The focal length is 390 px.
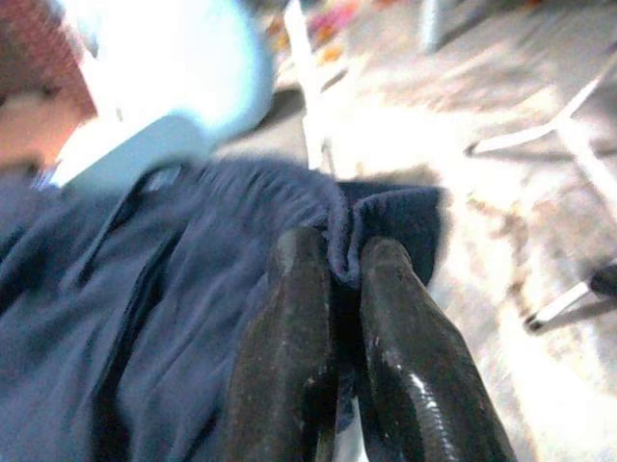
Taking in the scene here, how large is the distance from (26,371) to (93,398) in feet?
0.201

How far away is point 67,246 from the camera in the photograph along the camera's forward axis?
250 millimetres

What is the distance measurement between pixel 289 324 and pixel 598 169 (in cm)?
101.6

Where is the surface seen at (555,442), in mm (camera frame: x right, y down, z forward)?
(428, 368, 673)

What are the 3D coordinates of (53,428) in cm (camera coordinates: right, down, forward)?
(-10.7, 8.2, 16.1)

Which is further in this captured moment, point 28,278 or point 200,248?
point 28,278

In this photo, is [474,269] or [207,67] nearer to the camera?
[207,67]

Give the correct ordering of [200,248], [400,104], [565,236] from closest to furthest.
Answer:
[200,248] → [565,236] → [400,104]

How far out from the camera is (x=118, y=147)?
0.369 m

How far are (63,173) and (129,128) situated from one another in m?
0.074

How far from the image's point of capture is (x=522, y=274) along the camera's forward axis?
87.1cm

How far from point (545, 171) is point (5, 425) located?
117.3 centimetres

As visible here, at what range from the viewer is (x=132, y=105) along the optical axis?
703 millimetres

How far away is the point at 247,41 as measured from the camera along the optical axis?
2.172 ft

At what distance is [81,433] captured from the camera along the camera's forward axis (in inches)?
5.97

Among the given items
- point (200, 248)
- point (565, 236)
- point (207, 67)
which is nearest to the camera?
point (200, 248)

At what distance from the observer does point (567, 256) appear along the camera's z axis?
2.867ft

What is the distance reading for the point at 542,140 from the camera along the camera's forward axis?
1.102 metres

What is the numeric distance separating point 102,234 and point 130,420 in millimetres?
125

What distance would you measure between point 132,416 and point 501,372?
780 millimetres

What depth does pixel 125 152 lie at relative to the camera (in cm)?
37.6

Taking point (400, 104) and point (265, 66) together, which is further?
point (400, 104)

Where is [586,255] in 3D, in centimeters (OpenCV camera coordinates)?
(62.1, 5.4, 86.6)
